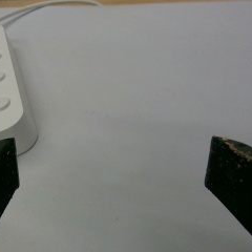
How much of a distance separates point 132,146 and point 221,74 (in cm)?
12.5

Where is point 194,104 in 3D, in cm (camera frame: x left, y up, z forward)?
(-5.9, 1.9, 21.3)

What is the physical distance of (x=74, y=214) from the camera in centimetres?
14.6

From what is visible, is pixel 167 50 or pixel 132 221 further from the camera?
pixel 167 50

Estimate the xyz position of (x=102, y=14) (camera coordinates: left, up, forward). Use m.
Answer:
(0.038, 0.176, 0.356)

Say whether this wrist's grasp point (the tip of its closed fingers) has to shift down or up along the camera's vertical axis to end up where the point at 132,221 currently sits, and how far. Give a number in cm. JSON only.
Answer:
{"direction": "down", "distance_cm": 5.3}

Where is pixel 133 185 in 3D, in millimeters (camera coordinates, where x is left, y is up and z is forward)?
(-5, -41, 161)

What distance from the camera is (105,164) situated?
17.2 centimetres

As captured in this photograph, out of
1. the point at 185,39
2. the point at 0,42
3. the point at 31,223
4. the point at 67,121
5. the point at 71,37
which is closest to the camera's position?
the point at 31,223

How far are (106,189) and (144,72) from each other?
0.14 meters

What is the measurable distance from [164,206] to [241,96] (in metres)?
0.13

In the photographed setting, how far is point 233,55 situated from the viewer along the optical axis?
264 mm

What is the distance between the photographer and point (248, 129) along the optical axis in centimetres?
19.3

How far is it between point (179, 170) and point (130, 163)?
0.04 m

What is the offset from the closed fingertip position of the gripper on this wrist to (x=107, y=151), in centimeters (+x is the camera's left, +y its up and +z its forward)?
(0.6, -1.4, 6.8)

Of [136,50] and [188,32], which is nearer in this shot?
[136,50]

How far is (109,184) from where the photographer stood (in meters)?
0.16

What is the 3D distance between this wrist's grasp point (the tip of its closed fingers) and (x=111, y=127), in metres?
0.09

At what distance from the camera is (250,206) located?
0.08 meters

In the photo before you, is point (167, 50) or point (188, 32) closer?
point (167, 50)

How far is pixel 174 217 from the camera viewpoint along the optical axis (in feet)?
0.48

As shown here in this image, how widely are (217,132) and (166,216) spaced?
8.2 centimetres

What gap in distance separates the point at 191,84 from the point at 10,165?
0.19 metres

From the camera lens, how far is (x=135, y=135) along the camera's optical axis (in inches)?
7.50

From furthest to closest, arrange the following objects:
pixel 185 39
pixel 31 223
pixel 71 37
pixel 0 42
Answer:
pixel 71 37 > pixel 185 39 > pixel 0 42 > pixel 31 223

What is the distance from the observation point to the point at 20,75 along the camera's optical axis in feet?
0.78

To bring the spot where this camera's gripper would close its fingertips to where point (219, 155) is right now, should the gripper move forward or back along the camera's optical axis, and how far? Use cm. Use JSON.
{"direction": "back", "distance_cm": 1.8}
